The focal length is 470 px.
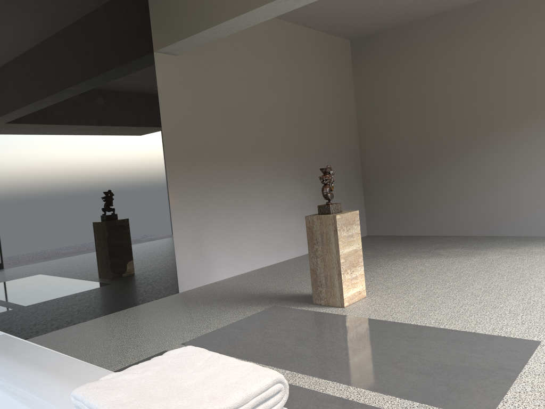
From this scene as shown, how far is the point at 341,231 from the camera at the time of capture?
3528 millimetres

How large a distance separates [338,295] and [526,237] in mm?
3431

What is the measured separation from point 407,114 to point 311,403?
539 cm

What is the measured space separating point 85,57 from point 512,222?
523 cm

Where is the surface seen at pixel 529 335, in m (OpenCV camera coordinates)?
(1.43, 0.76, 2.63)

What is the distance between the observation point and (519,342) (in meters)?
2.55

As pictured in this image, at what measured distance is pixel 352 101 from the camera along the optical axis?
283 inches

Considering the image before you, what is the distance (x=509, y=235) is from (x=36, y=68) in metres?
5.57

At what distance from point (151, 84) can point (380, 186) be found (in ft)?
12.9

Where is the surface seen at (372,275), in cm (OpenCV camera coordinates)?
(96, 72, 453)

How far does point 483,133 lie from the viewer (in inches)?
240

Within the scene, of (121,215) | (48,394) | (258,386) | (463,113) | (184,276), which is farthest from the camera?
(463,113)

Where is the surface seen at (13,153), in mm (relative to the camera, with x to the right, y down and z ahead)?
(-1912, -344, 3485)

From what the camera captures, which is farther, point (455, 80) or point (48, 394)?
point (455, 80)

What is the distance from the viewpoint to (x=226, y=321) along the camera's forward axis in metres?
3.45

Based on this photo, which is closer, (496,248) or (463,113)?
(496,248)

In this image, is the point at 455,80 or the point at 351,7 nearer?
the point at 351,7

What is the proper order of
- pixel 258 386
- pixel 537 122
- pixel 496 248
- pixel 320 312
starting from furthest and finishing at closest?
pixel 537 122 → pixel 496 248 → pixel 320 312 → pixel 258 386

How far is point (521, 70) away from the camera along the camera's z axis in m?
5.74

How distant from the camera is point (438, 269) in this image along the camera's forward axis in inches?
177

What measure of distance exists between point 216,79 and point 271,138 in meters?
1.04

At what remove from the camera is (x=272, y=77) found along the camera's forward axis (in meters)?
5.77

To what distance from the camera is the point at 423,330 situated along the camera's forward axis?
9.41 ft
